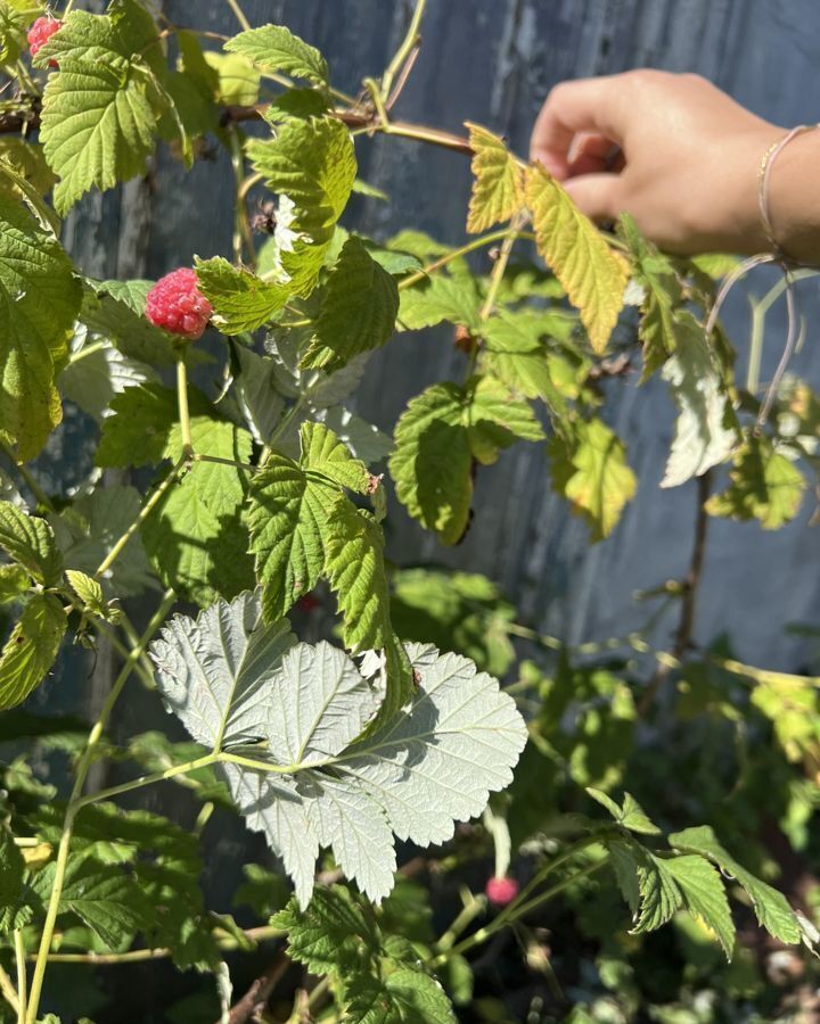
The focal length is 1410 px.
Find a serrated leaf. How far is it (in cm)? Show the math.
Position in the image: (363, 768)
Opposite edges: (158, 683), (486, 795)
Size in pixels = sqrt((486 - 158)^2 + (795 - 683)^2) = 347 px
True size ≈ 10.0 cm
Distance from the camera = focal length * true size / size in pixels = 1410 * 10.0 / 347 = 40.6 cm
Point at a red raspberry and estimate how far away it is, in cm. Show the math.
Position in the image: (179, 304)
Opposite edges: (165, 274), (196, 338)
Size in pixels = sqrt((196 - 165)^2 + (338 - 274)^2) = 71 px
True size ≈ 2.1 cm
Distance from the camera = focal length * true size / size in pixels = 1410 * 2.1 / 71 = 41.7 cm
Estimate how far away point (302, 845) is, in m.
0.411
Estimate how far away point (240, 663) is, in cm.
40.5
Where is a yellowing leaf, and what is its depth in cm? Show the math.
Position in the image: (577, 255)
Opposite edges: (532, 166), (612, 330)
Size in pixels = sqrt((612 - 532)^2 + (330 - 166)^2) = 182 px
True size ≈ 6.1 cm
Distance from the camera = focal length * true size / size in pixels = 1410 * 6.1 / 182 = 47.3 cm
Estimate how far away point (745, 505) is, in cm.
63.1
